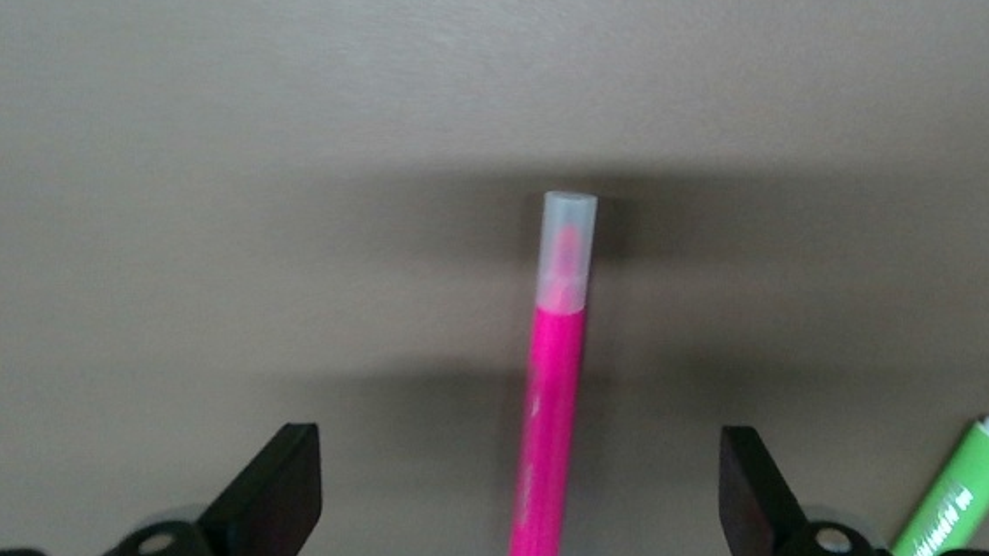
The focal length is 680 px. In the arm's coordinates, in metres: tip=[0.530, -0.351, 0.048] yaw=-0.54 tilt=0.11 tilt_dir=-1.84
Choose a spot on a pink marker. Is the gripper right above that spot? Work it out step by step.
Pink marker: pixel (556, 411)
Where the gripper would land: (527, 355)
Gap right in the picture: about 0.009 m
Gap up in the picture: about -0.018 m
Picture right, in the arm's axes = (cos(yaw), sin(yaw)) = (cos(-0.54), sin(-0.54)) = (0.858, -0.514)
Picture up, in the arm's axes = (-sin(yaw), cos(yaw)) = (0.514, 0.858)
Move = gap right * picture right + gap up * picture up = 0.009 * (0.858, -0.514) + (-0.018) * (0.514, 0.858) = (-0.002, -0.020) m
Target = tip + move = (0.530, -0.351) + (-0.002, -0.020) = (0.528, -0.371) m
Distance to move = sqrt((-0.002)^2 + (-0.020)^2) = 0.02010 m
Lined up (within 0.02 m)? 0.02010 >= 0.02, so no
